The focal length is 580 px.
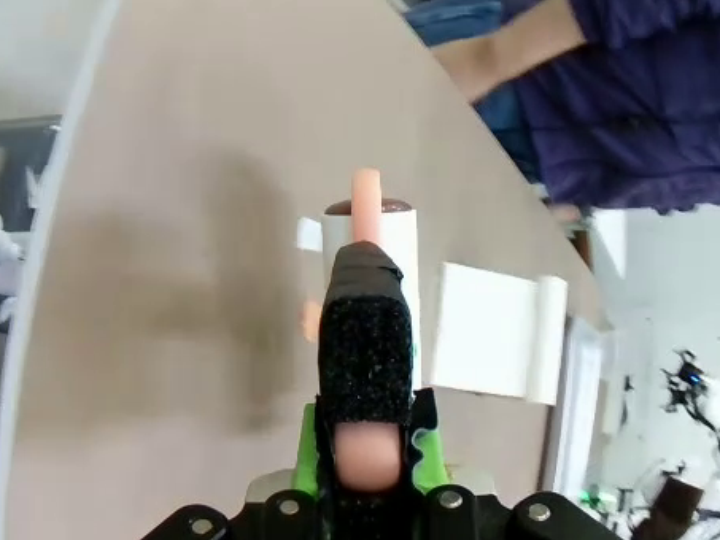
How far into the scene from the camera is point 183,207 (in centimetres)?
27.3

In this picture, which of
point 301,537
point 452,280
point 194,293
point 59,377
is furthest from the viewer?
point 452,280

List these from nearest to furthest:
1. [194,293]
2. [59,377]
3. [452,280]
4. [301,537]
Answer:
[301,537] → [59,377] → [194,293] → [452,280]

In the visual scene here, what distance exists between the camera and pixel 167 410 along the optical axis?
25.6cm

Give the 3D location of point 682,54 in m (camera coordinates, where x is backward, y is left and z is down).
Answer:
(-0.614, -0.412, -0.265)

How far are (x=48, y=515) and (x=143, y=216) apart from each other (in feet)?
0.448

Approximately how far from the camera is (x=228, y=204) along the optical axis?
0.997 feet

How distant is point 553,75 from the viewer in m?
0.712

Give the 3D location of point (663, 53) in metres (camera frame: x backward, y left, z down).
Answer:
(-0.625, -0.389, -0.268)

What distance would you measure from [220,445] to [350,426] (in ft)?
0.665

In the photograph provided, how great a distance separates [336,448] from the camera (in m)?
0.113

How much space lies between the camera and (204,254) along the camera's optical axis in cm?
28.6

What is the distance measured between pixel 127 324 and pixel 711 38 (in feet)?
2.360

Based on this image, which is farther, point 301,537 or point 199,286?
point 199,286

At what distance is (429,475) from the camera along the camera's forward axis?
0.111m

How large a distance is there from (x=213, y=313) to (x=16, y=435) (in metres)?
0.127

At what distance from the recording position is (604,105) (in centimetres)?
70.7

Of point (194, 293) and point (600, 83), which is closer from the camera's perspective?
point (194, 293)

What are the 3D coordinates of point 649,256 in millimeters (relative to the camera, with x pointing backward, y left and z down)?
(-3836, -2104, -86)

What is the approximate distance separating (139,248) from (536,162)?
0.689 meters

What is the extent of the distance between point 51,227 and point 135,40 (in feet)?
0.330

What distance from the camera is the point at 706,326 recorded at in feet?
11.782
